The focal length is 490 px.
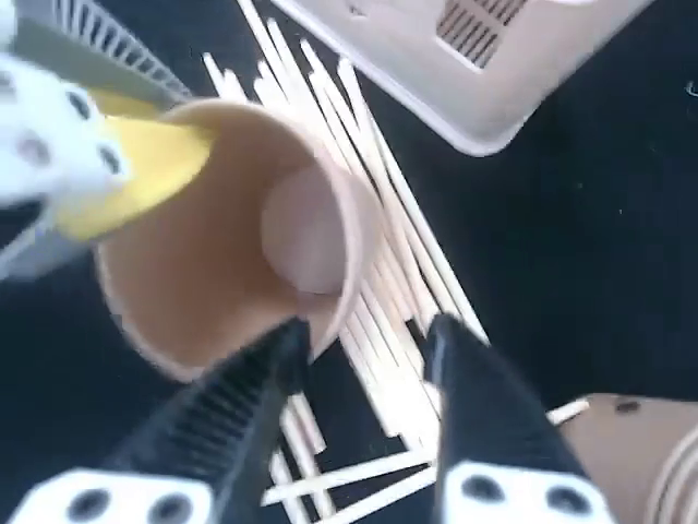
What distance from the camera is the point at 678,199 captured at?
0.752ft

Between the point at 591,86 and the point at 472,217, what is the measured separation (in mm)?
85

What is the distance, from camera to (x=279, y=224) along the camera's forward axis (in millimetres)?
220

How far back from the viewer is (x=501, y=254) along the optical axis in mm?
224

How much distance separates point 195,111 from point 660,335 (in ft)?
0.709

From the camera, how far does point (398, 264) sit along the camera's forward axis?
8.68 inches

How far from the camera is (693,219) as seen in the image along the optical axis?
0.228 meters

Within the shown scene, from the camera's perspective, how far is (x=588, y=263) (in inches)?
8.85

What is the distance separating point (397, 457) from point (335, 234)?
0.101 m

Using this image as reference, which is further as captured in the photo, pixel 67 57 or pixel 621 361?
pixel 621 361

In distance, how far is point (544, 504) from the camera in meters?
0.075

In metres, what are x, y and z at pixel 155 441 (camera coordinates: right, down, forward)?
(-0.031, 0.031, 0.082)

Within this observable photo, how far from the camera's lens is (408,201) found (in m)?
0.222

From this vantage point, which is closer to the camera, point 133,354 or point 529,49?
point 529,49

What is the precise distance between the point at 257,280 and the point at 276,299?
11mm

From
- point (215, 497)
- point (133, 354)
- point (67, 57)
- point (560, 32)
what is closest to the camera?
point (215, 497)

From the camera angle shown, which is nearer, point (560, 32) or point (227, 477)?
point (227, 477)

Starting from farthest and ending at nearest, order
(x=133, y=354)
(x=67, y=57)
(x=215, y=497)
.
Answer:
1. (x=133, y=354)
2. (x=67, y=57)
3. (x=215, y=497)

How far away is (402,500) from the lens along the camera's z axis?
214mm

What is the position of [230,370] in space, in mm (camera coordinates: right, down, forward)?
(-23, 24, 101)

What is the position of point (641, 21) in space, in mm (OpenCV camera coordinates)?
(143, -112, 237)

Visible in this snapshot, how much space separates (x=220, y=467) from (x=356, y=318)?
0.142m

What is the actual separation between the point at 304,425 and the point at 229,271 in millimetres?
76
